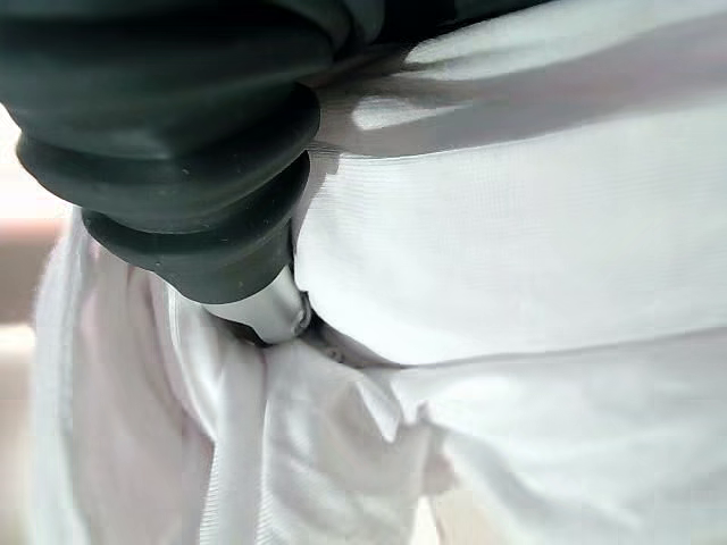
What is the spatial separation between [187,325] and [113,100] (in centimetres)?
5.4

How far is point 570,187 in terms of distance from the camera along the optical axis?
2.37 inches

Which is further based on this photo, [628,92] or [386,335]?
[386,335]

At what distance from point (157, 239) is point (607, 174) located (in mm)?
76

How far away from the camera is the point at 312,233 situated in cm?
7.3

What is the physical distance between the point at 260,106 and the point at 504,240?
46 millimetres

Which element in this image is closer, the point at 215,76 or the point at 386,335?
the point at 215,76

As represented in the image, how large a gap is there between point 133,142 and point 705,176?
90 millimetres

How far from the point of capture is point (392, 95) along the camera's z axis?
0.199ft

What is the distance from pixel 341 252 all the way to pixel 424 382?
4.2 cm

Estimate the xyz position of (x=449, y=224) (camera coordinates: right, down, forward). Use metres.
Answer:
(0.017, -0.011, 0.062)

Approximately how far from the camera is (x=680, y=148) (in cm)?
5.8

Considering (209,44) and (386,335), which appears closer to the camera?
(209,44)

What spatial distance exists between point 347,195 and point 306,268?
2.0cm

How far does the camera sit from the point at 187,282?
0.069 meters

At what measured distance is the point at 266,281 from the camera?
0.076 metres

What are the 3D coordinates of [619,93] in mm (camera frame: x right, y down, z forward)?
(43, -31, 57)

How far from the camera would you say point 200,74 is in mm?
47

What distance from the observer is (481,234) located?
0.203 feet

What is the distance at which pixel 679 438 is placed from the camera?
0.072m

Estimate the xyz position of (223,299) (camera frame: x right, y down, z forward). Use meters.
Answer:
(-0.026, 0.002, 0.074)
